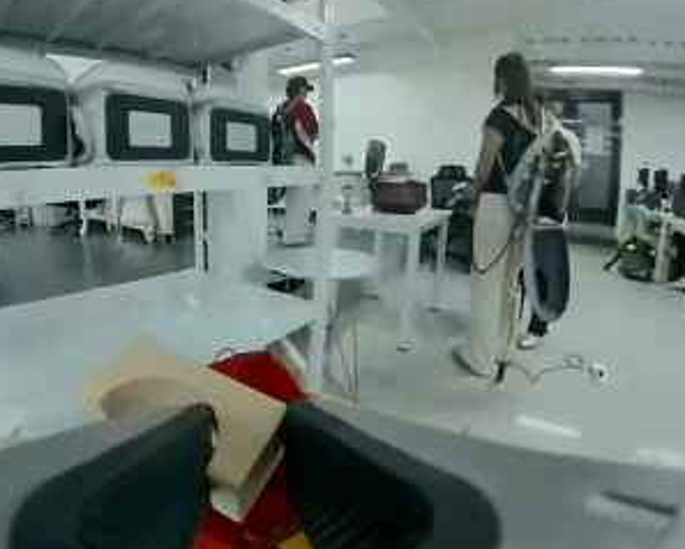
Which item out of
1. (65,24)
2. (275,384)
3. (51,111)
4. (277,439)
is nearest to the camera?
(277,439)

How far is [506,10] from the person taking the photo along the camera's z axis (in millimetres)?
3274

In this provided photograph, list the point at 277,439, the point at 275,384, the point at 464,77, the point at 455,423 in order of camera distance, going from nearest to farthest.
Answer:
1. the point at 277,439
2. the point at 275,384
3. the point at 455,423
4. the point at 464,77

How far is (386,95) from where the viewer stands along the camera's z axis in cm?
436.1

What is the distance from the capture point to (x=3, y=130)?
15.20 inches

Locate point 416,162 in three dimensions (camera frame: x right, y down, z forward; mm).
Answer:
(981, -1408, 4402)

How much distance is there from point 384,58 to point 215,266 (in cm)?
420.9

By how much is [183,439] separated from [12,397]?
2.124 ft

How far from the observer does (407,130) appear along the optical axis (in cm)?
434.0

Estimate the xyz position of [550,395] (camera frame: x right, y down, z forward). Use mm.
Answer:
(1109, 640, 1783)

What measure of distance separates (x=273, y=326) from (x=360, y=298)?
196.6 cm

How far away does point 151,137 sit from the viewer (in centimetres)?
65.3

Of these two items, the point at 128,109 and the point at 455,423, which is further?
the point at 455,423

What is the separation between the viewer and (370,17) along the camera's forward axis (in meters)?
3.511

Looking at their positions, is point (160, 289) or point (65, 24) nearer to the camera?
point (65, 24)

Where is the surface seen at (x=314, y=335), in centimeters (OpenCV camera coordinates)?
(-8.9, 20.6, 117.4)

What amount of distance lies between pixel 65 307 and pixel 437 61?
15.542ft

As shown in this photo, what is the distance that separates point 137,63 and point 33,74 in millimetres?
630

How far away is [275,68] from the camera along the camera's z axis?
4.546 m

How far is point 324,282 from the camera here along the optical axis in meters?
1.121

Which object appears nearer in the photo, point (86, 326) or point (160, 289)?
point (86, 326)

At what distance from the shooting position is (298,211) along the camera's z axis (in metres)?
3.695

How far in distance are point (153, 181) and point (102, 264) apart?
257.8cm
